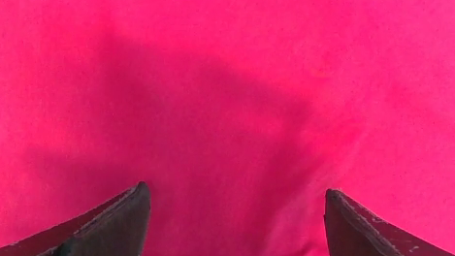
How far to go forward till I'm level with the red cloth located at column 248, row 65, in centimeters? About 5.1 cm, forward only.
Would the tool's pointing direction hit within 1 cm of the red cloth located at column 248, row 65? no
